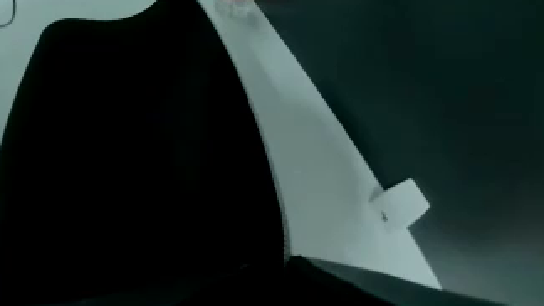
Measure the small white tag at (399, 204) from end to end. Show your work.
Real size ≈ 3.8 cm
Endpoints: (388, 189), (414, 223)
Apparent size = √((414 − 388)² + (223 − 189)²) = 43 px
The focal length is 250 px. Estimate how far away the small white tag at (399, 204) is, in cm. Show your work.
Distance from the camera = focal length × real size / apparent size = 250 × 3.8 / 43 = 22.1 cm
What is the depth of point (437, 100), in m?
0.178
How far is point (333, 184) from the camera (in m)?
0.258
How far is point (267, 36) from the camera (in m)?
0.408
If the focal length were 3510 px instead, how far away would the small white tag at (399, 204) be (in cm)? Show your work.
Distance from the camera = focal length × real size / apparent size = 3510 × 3.8 / 43 = 310.2 cm
